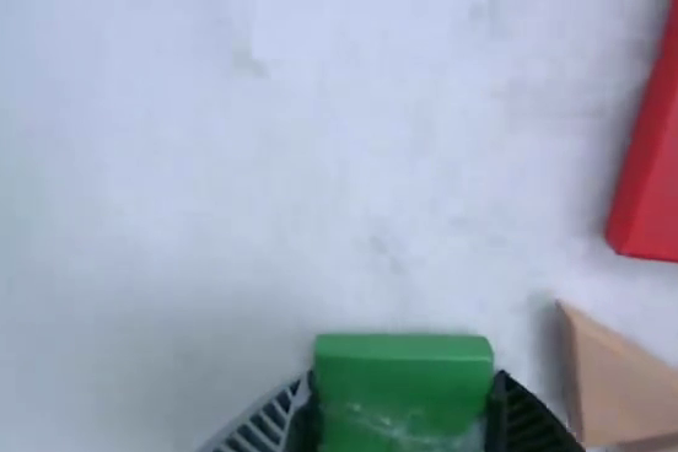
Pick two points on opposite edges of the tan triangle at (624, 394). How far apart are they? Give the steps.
Physical span ≈ 2.2 cm
Endpoints: (593, 446), (649, 354)
Span in pixels = √((649 − 593)² + (446 − 354)²) = 108 px
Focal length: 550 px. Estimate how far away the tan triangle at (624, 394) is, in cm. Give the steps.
Distance from the camera = focal length × physical span / span in pixels = 550 × 2.2 / 108 = 11.2 cm
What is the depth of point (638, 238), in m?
0.100
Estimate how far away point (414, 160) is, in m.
0.100
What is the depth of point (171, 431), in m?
0.127
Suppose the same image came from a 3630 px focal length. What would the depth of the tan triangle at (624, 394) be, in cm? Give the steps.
Distance from the camera = focal length × physical span / span in pixels = 3630 × 2.2 / 108 = 73.9 cm
